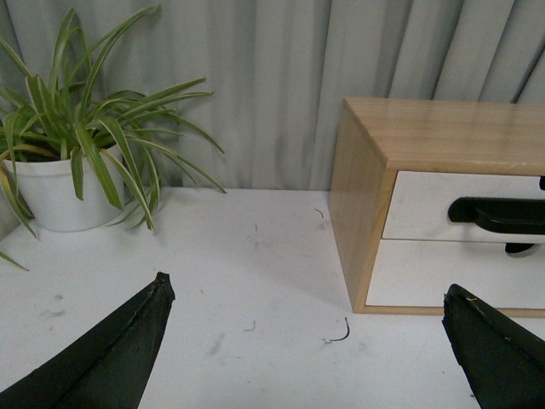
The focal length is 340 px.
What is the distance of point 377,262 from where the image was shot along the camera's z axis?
38.0 cm

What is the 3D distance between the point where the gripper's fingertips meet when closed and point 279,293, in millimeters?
363

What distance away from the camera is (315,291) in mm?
458

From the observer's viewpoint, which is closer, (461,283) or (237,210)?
(461,283)

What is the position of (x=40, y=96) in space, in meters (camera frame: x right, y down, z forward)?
(-0.315, -0.153, 0.457)

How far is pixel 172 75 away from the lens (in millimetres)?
584

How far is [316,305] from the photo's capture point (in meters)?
0.437

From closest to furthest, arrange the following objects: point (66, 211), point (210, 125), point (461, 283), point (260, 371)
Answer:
point (260, 371) < point (461, 283) < point (66, 211) < point (210, 125)

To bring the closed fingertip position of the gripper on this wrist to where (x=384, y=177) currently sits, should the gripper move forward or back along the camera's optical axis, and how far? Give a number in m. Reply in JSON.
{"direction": "forward", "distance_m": 0.223}

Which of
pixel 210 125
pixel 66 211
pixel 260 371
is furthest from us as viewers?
pixel 210 125

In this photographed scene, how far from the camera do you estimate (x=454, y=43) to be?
1.721 feet

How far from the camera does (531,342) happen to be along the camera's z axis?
0.075 metres

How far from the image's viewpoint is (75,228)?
1.789 ft

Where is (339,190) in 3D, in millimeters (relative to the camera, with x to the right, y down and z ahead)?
(106, -30, 538)

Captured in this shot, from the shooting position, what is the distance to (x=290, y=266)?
1.650 feet

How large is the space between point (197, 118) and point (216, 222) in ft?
0.639

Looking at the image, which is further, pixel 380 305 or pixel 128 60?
pixel 128 60

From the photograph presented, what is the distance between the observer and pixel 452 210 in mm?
340

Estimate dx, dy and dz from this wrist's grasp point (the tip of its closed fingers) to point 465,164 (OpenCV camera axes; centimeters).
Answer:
(17.3, -6.4, 21.7)

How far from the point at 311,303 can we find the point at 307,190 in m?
0.313

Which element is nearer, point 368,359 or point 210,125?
point 368,359

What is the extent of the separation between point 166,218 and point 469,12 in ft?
1.888

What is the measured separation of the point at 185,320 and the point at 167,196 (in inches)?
12.45

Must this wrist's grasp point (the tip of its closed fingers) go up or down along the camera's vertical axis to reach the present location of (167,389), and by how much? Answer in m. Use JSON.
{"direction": "down", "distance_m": 0.158}

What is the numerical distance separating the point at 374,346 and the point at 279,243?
0.219 metres

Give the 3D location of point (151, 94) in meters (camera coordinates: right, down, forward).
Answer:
(-0.215, -0.205, 0.602)

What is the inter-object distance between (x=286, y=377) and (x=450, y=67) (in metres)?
0.525
